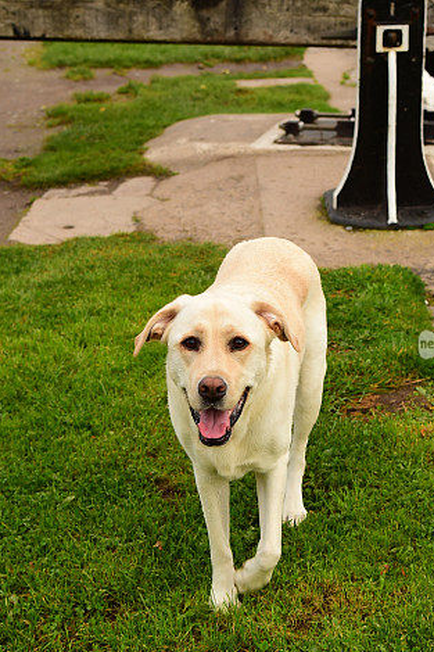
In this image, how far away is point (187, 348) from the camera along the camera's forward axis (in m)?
3.05

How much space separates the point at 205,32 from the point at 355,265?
8.38ft

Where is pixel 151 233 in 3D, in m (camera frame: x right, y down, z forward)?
(-0.46, -0.65, 7.25)

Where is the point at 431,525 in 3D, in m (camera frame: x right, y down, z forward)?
(0.83, 0.76, 3.90)

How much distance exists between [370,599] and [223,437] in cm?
98

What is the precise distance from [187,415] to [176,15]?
5.18m

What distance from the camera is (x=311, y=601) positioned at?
3.59 meters

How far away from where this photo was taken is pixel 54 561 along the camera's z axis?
12.8 feet

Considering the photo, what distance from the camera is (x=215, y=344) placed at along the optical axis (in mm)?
2992

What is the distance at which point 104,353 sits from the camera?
212 inches

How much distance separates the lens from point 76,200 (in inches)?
322

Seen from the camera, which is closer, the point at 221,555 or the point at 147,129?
the point at 221,555

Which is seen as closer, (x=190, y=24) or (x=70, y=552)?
(x=70, y=552)

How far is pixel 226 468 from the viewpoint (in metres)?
3.29

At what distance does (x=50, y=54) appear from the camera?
13.8 meters

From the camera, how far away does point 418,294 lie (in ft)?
19.3

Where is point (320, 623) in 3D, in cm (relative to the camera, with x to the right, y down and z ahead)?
(35, 101, 346)

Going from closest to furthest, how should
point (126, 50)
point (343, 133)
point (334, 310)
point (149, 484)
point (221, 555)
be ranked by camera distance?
point (221, 555), point (149, 484), point (334, 310), point (343, 133), point (126, 50)

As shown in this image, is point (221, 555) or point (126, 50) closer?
point (221, 555)

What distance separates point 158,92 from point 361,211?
5.13 metres

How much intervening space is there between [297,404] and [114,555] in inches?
35.8

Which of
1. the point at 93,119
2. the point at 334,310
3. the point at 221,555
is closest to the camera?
the point at 221,555

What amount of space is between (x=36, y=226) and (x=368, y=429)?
3873 mm
